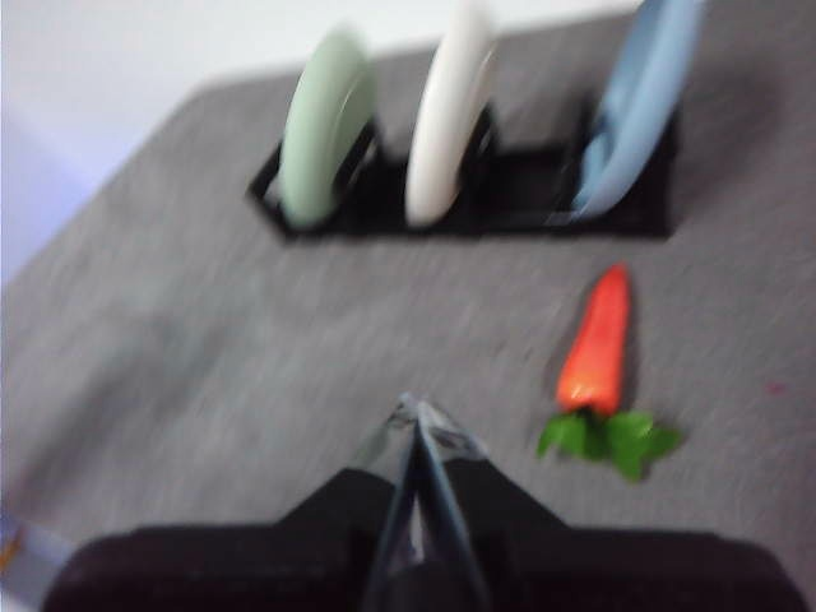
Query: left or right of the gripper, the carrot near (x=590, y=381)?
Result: right
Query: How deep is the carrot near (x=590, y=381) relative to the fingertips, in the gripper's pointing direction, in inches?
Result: 8.3
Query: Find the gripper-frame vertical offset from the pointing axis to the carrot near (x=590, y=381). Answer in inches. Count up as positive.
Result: -4.2
